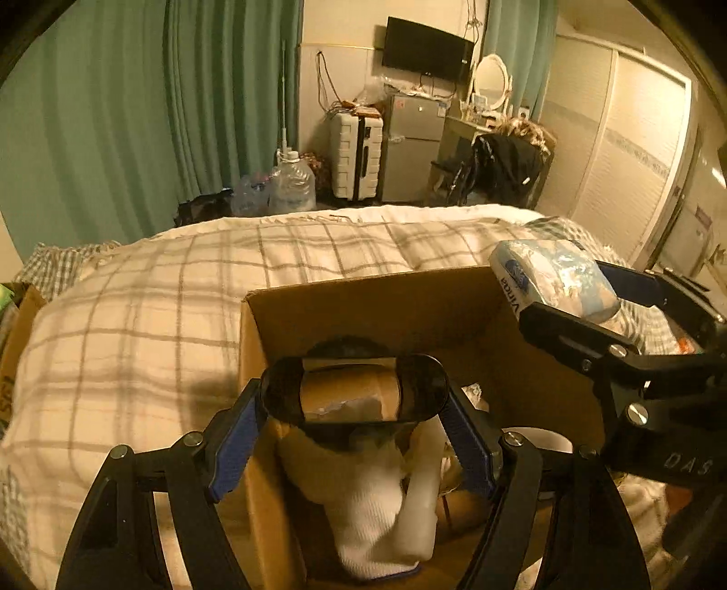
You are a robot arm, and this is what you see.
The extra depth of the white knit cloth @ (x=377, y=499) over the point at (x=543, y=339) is 47 millimetres.
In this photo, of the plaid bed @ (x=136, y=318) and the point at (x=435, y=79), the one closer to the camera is the plaid bed @ (x=136, y=318).
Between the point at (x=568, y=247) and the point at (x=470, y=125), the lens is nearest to the point at (x=568, y=247).
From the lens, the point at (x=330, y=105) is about 1600 millimetres away.
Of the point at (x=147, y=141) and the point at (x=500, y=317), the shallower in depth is the point at (x=500, y=317).
